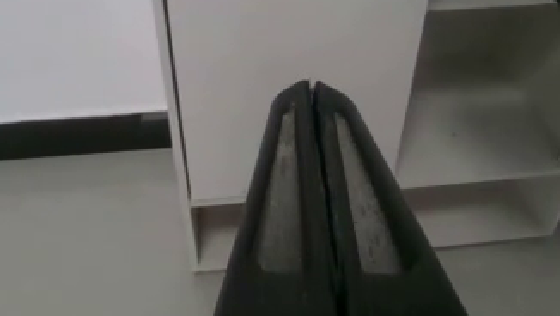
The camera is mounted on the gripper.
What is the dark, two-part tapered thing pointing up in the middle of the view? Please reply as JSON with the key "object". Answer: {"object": "closed gripper fingers"}
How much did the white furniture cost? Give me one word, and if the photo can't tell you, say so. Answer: Unknown
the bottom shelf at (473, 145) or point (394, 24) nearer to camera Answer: Point (394, 24).
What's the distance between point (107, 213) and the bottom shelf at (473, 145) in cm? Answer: 49.2 centimetres.
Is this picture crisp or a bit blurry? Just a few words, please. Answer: A bit blurry
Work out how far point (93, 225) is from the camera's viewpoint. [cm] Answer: 75.5 centimetres.
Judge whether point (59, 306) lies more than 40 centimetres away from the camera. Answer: Yes.
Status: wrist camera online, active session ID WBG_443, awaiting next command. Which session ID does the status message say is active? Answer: The active session ID is WBG_443.
